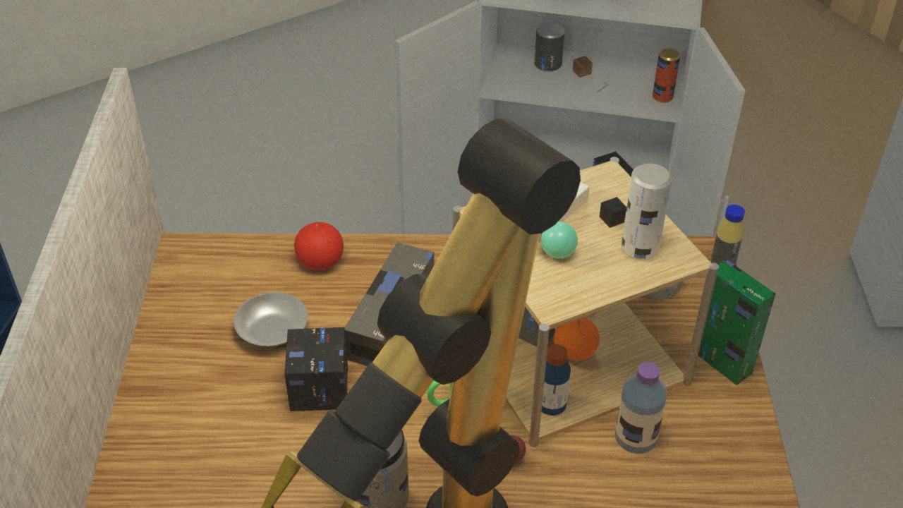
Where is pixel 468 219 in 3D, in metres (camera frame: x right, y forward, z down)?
(0.018, 1.158, -0.035)

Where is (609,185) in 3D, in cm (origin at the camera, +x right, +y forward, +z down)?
(23.6, 166.6, -10.1)

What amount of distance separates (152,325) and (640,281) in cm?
79.0

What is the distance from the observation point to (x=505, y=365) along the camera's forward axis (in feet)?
4.205

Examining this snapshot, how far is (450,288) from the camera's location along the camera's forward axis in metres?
1.180

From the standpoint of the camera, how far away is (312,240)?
183.7 cm

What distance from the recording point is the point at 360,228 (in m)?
3.316

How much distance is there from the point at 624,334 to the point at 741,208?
0.282 metres

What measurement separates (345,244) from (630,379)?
0.600 meters

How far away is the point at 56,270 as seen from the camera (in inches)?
56.19

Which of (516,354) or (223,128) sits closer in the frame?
(516,354)

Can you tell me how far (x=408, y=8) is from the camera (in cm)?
421.8

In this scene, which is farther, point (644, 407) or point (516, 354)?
point (516, 354)

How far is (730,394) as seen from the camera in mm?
1697

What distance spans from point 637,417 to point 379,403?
50.2 centimetres

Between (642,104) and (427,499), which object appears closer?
(427,499)

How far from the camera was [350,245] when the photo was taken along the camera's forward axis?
1.932 meters
